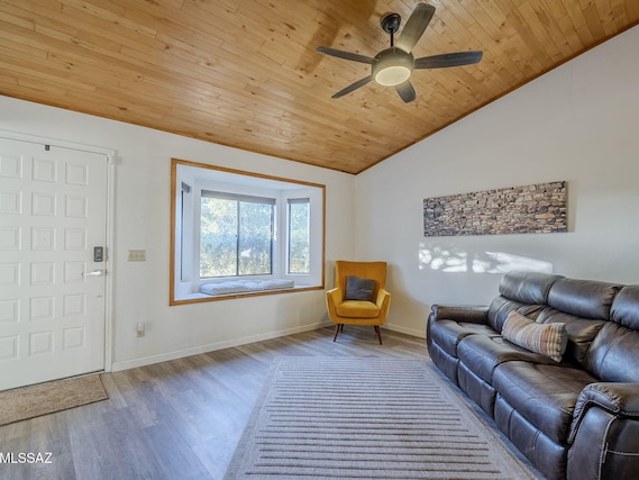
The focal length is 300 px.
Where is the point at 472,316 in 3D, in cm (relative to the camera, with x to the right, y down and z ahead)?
(157, 79, 311)

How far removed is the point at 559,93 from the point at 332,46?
244cm

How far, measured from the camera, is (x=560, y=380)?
185cm

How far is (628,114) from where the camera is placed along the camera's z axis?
274 cm

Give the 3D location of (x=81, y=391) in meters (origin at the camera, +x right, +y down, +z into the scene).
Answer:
(-2.02, 1.28, 2.47)

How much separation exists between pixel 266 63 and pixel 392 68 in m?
1.13

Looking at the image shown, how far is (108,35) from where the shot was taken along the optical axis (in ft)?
6.85

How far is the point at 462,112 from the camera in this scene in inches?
148

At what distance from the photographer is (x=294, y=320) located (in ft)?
14.2

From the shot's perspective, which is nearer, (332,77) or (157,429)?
(157,429)

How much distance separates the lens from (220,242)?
14.9ft

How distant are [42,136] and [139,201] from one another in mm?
915

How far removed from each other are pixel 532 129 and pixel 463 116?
2.68 feet

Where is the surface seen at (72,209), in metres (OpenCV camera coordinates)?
(-2.31, -0.28, 2.73)

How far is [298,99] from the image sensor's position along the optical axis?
3073mm

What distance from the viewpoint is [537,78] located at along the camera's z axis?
326cm

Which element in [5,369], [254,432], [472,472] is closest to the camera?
[472,472]

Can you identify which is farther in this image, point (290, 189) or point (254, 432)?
point (290, 189)

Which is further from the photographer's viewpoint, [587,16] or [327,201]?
[327,201]

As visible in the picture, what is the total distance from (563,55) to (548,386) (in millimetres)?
3174

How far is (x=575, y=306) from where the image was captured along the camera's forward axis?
2341 mm

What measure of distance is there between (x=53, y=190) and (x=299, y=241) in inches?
127

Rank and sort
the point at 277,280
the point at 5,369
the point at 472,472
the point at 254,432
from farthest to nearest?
the point at 277,280
the point at 5,369
the point at 254,432
the point at 472,472
